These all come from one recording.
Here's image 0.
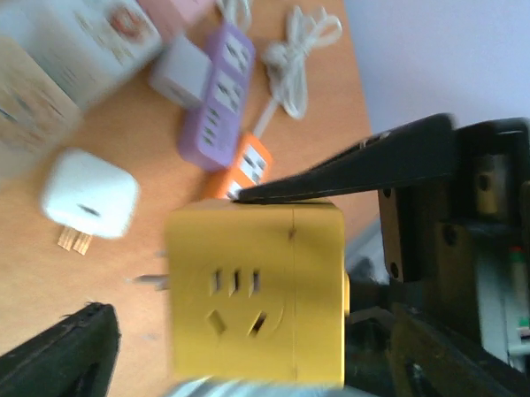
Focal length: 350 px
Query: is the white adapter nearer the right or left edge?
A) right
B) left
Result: B)
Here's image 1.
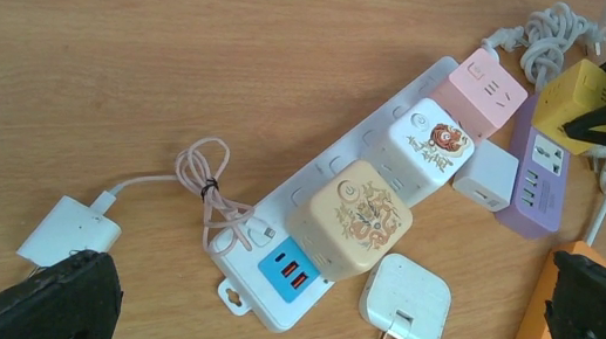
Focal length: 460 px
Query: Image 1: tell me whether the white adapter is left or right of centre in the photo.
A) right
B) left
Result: A)
